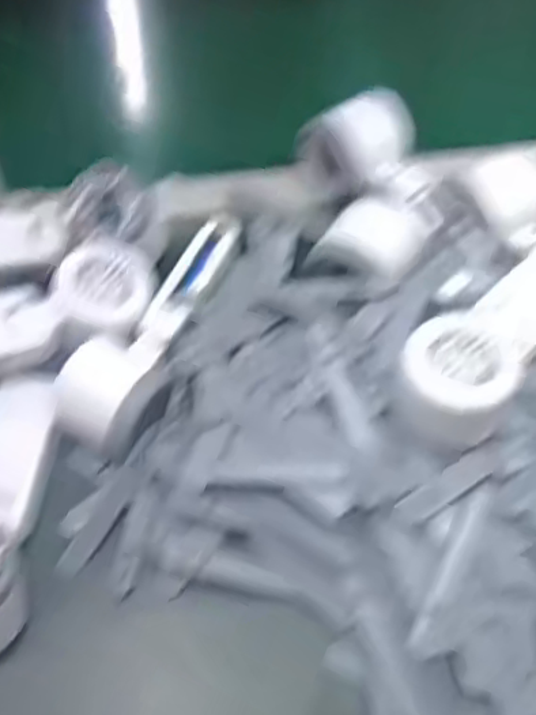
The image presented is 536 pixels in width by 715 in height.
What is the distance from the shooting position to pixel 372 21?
55.13 inches

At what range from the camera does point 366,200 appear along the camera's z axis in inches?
20.60

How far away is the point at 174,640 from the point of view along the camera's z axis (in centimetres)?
41.4

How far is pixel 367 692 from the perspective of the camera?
1.302ft

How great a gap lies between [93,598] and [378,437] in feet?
0.588

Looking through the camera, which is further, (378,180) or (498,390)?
(378,180)

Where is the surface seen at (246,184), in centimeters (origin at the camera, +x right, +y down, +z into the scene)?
(-1.7, -11.9, 56.6)

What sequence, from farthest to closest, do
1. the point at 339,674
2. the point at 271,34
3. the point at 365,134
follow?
the point at 271,34 > the point at 365,134 > the point at 339,674

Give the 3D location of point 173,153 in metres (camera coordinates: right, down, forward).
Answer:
(-0.171, -0.357, 1.419)

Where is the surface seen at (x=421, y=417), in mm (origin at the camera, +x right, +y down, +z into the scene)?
(82, 34, 447)

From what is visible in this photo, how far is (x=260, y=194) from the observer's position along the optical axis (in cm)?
56.2

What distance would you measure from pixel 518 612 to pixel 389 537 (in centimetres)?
7.3

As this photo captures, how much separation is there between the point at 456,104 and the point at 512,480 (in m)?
1.149

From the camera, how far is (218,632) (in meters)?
0.416

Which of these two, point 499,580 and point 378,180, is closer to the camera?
point 499,580

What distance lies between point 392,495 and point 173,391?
131 millimetres

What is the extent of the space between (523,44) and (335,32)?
1.003ft

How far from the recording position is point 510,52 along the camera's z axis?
4.642ft

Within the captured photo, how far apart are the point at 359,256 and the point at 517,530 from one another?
7.13 inches

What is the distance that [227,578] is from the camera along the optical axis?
42.2 centimetres

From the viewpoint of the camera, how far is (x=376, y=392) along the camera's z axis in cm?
45.6

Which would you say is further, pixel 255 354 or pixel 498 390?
pixel 255 354

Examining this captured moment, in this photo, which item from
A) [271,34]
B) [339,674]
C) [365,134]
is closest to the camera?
[339,674]
